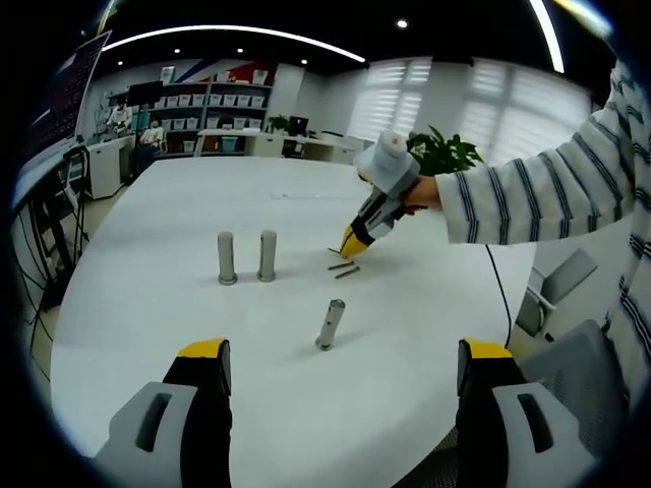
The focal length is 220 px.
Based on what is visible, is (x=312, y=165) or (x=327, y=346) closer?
(x=327, y=346)

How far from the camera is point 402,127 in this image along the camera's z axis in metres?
2.849

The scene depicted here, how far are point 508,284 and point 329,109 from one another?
5236 mm

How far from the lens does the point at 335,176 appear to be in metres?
0.917

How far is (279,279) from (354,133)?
13.641ft

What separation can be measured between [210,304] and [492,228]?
0.379 metres

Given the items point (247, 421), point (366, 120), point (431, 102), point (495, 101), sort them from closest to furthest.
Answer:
point (247, 421)
point (495, 101)
point (431, 102)
point (366, 120)

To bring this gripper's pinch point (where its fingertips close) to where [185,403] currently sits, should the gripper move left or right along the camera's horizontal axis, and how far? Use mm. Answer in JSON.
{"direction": "left", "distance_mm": 58}

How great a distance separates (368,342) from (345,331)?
29mm

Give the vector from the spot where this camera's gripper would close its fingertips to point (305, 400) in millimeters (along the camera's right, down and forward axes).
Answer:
(-34, 73, 38)

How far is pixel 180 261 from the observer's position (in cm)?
24.8

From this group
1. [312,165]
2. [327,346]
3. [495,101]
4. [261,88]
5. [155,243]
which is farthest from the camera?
[261,88]

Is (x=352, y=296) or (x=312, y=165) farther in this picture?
(x=312, y=165)

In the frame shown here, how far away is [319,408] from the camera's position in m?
0.150

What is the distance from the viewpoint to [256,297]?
0.795 ft

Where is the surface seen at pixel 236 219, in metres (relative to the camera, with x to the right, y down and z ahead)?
(-0.205, -0.060, 0.390)

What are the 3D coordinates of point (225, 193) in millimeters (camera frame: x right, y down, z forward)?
(-295, -143, 487)

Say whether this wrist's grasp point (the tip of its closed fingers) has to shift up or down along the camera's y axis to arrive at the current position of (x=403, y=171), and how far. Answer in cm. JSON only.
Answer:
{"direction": "up", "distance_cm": 15.9}

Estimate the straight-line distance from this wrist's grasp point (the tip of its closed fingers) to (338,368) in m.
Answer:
0.095

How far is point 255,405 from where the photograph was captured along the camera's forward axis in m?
0.136

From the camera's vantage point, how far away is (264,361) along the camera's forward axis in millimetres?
176

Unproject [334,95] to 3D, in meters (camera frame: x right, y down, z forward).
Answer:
(-0.143, -3.639, 4.152)

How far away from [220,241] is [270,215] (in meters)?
0.233

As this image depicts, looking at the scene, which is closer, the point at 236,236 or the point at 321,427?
the point at 321,427

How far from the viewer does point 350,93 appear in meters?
3.705

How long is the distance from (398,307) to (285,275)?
16.5cm

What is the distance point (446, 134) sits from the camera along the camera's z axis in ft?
7.508
